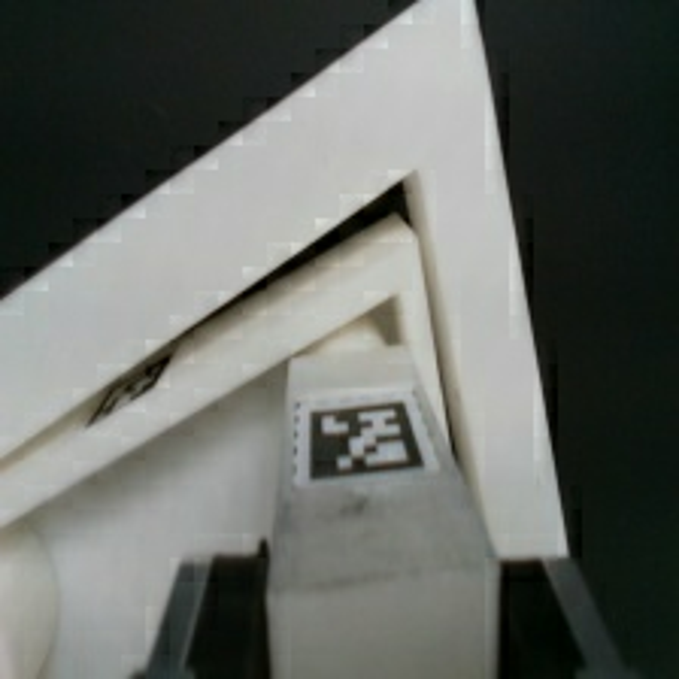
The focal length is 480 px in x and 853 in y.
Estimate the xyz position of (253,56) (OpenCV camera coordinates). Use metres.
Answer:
(-0.026, -0.044, 0.135)

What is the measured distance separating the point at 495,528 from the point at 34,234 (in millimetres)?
134

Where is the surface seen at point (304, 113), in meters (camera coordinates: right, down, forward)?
(-0.009, -0.029, 0.112)

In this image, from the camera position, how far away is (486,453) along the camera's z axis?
11.8cm

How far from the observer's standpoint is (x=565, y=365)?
153mm

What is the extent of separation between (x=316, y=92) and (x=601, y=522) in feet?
0.41

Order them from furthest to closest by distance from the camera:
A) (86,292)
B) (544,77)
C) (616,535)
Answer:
1. (616,535)
2. (544,77)
3. (86,292)

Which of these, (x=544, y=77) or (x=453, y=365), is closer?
(x=453, y=365)

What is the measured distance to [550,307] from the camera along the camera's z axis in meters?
0.15

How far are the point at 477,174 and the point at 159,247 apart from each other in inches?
3.03

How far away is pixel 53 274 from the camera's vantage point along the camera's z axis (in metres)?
0.12

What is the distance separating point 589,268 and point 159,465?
13.6 cm

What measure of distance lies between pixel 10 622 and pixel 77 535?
0.02 metres

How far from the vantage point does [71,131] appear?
134 mm

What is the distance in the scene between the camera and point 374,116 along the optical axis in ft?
0.37

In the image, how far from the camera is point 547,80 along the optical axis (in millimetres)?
141

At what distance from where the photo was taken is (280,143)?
0.370 ft

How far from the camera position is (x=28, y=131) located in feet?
0.44

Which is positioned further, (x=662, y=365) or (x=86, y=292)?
(x=662, y=365)

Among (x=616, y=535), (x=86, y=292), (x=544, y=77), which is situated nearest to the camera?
(x=86, y=292)

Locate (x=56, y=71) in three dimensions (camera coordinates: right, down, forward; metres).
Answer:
(-0.079, -0.041, 0.132)

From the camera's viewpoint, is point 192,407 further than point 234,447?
No
